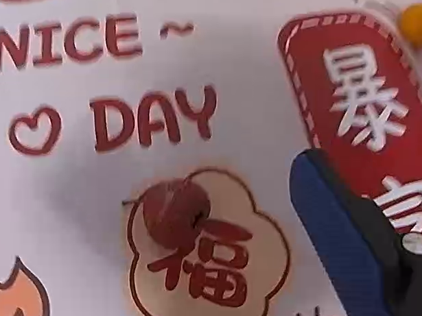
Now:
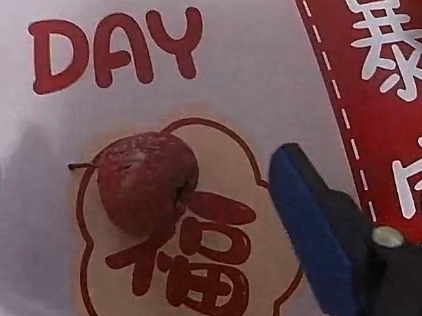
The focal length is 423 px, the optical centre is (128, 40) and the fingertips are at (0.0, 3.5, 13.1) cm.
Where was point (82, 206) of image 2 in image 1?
[131, 230]
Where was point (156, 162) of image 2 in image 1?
[181, 199]
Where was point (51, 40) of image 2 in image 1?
[106, 113]
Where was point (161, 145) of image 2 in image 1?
[185, 187]
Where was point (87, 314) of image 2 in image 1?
[134, 304]
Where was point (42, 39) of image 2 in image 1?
[99, 112]
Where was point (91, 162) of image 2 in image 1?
[137, 199]
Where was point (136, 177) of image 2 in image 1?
[168, 209]
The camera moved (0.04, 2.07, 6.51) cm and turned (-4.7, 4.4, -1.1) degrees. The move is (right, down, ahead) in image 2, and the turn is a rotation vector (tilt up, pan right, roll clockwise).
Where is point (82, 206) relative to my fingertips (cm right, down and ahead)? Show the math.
In image 1: (131, 230)
Lens distortion: too large to triangulate
Depth by eye: about 13.5 cm
Right of the camera: about -1.6 cm
Down from the camera: about 5.7 cm
Offset = (right, down, depth) - fingertips = (-1.6, 5.7, 13.5) - (0.0, 3.5, 13.1) = (-1.6, 2.2, 0.4) cm
Between the fingers? no
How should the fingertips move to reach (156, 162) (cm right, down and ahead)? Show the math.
In image 1: (181, 199)
Lens distortion: too large to triangulate
Depth by eye: about 11.5 cm
Right of the camera = (x - centre x) * depth / focal length = (156 - 128) * 11.5 / 423 = 0.8 cm
Down from the camera = (y - centre y) * depth / focal length = (162 - 40) * 11.5 / 423 = 3.3 cm
Offset = (right, down, depth) - fingertips = (0.8, 3.3, 11.5) - (0.0, 3.5, 13.1) = (0.8, -0.2, -1.6) cm
Between the fingers? yes
